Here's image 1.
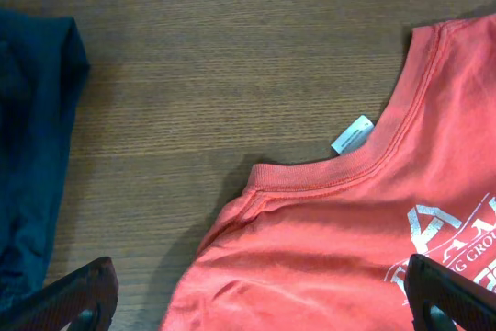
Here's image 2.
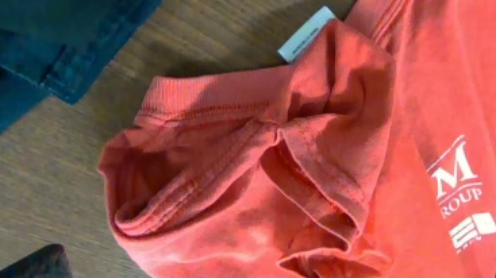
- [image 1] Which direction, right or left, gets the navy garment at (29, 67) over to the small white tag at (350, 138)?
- Right
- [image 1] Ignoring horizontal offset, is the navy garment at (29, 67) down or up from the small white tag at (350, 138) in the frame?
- Up
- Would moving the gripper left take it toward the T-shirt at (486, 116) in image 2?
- No
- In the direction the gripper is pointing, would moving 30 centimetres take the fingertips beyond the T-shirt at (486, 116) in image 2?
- Yes
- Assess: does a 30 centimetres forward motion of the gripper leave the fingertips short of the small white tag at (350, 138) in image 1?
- No
